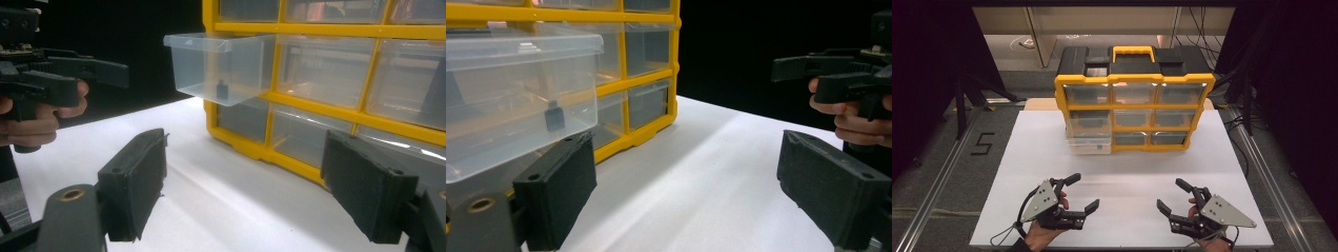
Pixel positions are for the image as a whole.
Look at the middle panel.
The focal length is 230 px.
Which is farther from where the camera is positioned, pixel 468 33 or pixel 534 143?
pixel 468 33

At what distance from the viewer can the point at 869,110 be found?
0.229m

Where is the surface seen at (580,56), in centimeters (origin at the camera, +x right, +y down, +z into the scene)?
(-6.3, -5.0, 16.1)

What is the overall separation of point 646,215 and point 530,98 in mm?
181

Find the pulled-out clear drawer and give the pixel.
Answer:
(513, 99)

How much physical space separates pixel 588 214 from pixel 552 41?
198 millimetres

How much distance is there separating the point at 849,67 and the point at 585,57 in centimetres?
26.6

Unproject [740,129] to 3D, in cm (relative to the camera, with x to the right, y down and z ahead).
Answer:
(15.1, 0.7, 48.7)

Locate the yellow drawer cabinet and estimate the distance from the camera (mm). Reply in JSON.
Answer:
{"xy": [649, 87], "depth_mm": 393}

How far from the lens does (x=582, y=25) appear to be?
268 millimetres

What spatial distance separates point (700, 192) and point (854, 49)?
246 mm

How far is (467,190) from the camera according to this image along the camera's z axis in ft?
0.743

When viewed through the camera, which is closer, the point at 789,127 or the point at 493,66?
the point at 493,66

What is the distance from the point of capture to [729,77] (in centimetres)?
125.1

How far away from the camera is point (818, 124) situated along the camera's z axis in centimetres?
101.0

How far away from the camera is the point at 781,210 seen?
285mm

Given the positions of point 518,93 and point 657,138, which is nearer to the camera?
point 518,93

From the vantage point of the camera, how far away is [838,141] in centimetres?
45.0

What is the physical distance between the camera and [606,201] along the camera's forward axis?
28.6 centimetres
